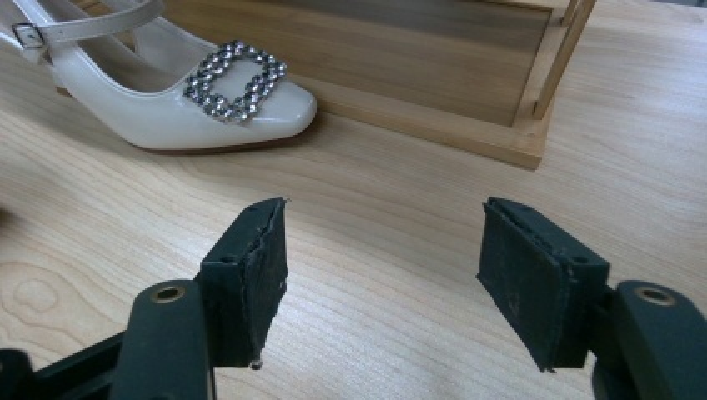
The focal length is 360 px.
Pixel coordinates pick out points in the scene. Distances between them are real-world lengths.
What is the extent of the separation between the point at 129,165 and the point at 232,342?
0.618ft

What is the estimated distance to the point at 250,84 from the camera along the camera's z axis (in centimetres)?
19.9

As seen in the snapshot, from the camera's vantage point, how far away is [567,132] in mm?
221

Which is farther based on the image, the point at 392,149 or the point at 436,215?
the point at 392,149

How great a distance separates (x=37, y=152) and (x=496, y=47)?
1.080 ft

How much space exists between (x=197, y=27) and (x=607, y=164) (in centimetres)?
34.1

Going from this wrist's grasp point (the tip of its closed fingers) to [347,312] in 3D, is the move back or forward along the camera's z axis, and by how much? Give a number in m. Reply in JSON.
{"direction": "forward", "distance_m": 0.039}

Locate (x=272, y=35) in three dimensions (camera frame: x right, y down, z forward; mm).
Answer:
(-69, -141, 310)

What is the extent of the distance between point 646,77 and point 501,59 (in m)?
0.10

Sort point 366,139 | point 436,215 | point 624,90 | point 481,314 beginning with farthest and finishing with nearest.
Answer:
point 624,90 > point 366,139 > point 436,215 > point 481,314

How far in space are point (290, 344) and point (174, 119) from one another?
0.442ft

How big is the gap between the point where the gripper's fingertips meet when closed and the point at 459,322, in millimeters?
65

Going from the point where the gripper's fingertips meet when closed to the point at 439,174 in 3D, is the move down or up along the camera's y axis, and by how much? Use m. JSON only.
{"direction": "up", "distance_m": 0.021}

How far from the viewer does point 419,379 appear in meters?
0.13

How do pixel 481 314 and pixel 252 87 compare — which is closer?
pixel 481 314

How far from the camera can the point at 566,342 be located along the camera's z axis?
0.232 ft

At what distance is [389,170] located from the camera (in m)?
0.20

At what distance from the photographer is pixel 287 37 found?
0.31 meters

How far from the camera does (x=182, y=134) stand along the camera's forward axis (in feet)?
0.66

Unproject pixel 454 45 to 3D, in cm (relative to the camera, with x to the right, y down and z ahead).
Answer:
(8.0, -12.2, 28.6)

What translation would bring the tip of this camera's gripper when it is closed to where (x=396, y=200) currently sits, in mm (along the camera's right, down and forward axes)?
(14, -6, 78)

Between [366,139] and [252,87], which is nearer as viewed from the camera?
[252,87]

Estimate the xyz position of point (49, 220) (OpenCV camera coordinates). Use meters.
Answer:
(-0.161, 0.011, 0.190)

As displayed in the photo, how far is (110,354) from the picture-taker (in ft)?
0.20

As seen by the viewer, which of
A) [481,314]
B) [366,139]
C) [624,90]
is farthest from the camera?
[624,90]

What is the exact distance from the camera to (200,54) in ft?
0.76
